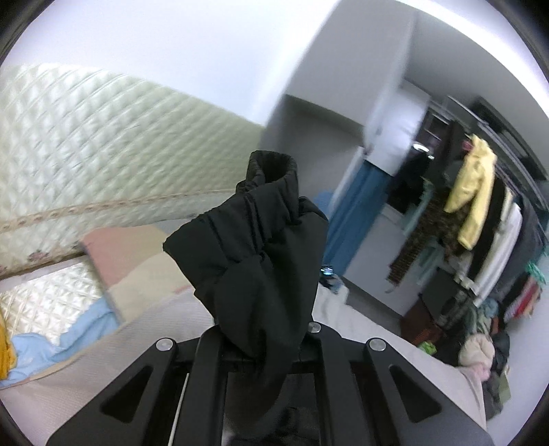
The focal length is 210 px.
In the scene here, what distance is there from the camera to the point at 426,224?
3.769 feet

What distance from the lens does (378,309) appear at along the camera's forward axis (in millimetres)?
2077

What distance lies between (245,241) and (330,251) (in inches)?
84.03

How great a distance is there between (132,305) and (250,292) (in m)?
0.460

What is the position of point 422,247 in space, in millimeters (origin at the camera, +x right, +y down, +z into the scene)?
(1037, 112, 1158)

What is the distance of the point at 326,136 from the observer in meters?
1.233

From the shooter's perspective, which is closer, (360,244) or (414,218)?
(414,218)

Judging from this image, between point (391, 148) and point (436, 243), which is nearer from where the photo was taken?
point (436, 243)

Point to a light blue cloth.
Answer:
(50,351)

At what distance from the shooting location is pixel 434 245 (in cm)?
133.2

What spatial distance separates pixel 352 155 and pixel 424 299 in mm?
1762

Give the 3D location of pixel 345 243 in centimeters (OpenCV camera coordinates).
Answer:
(77.4, 13.0, 205.7)

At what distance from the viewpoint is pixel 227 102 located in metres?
0.762

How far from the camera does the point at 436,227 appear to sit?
3.404ft

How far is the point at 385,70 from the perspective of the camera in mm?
701

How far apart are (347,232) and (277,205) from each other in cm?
207.9

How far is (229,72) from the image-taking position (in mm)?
667

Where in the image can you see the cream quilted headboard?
[85,144]

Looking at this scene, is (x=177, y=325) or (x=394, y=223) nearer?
(x=177, y=325)
